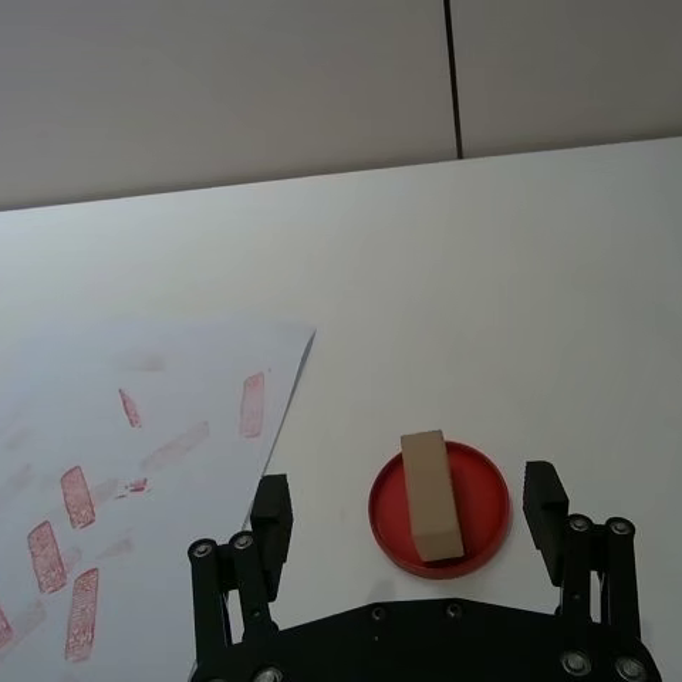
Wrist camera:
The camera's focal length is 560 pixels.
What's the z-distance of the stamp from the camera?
About 22.5 cm

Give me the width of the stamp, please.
About 1.8 cm

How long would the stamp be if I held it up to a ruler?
About 5.3 cm

